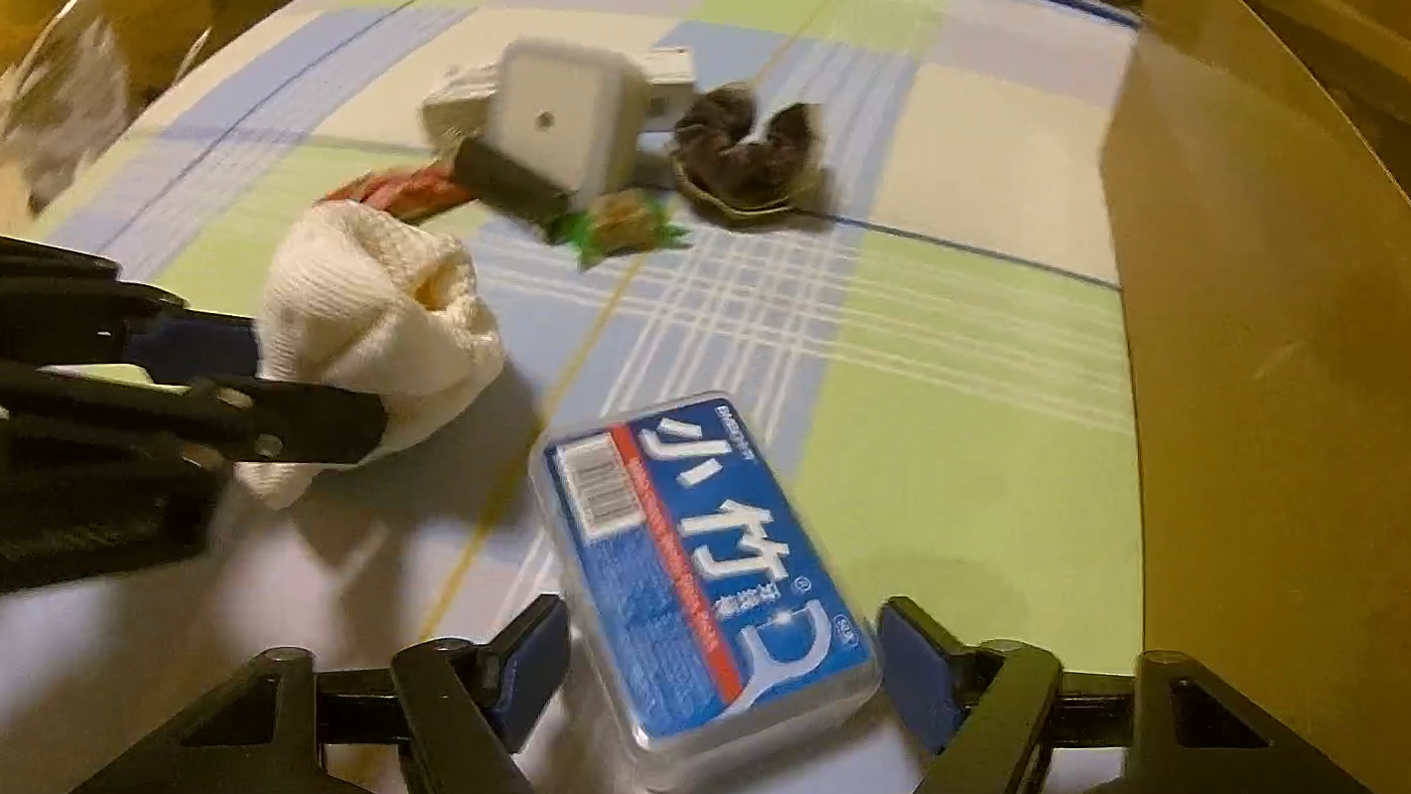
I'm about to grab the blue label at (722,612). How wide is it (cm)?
4.2 cm
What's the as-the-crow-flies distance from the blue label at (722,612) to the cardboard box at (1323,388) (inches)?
4.9 in
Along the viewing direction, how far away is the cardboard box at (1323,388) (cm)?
10.8 cm
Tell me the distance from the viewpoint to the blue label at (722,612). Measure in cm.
13.1 cm
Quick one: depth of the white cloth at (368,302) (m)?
0.139 m
